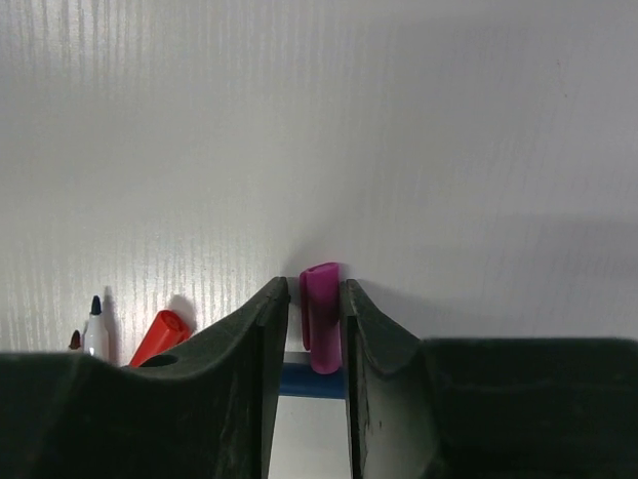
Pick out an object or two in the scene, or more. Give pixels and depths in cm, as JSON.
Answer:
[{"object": "purple cap", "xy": [321, 313], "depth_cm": 14.7}, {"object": "blue cap", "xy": [312, 380], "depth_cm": 15.3}]

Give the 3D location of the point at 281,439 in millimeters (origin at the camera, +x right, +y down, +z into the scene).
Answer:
(-16, 83, 168)

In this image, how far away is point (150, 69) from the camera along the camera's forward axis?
0.439ft

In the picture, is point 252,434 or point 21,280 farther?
point 21,280

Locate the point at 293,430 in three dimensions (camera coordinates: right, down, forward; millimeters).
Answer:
(-10, 79, 166)

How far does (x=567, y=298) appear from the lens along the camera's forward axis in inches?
5.88

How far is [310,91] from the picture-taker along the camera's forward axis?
0.440 feet

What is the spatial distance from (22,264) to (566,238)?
0.20 metres

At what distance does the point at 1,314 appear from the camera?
0.513ft

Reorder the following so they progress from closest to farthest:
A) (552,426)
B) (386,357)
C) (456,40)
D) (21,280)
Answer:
(552,426)
(386,357)
(456,40)
(21,280)

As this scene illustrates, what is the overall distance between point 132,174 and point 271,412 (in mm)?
93

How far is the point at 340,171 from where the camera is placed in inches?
5.51

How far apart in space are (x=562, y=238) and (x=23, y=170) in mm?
195

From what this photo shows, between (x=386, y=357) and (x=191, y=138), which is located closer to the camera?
(x=386, y=357)

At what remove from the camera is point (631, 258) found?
145mm

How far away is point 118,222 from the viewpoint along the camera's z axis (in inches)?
5.77

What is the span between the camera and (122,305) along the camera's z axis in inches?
6.08

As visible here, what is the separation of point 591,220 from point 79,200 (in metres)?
0.18
